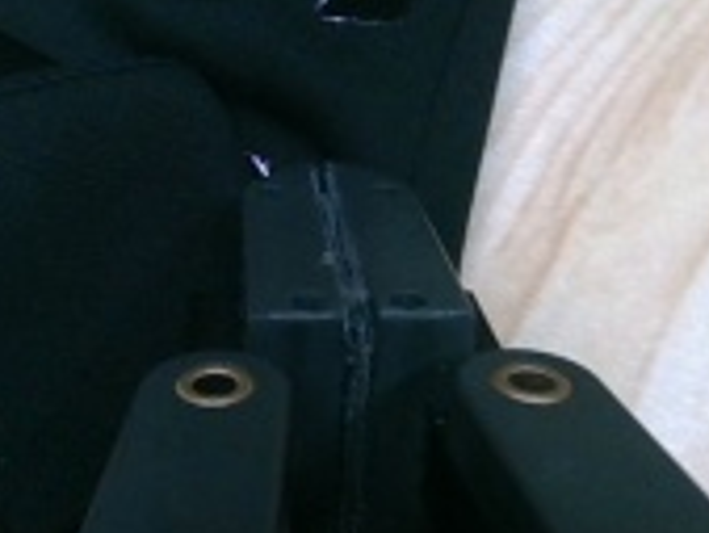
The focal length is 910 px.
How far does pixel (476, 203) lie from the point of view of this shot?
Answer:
I'd estimate 118 mm.
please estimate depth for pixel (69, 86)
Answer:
101 mm or so.
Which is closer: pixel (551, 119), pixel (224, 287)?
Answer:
Pixel (224, 287).
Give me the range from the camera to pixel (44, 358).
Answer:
Around 93 mm.
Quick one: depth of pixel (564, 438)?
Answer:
Pixel (564, 438) sits about 69 mm away.
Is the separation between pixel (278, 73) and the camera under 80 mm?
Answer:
No
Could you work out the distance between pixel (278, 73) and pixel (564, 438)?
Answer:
Roughly 59 mm.
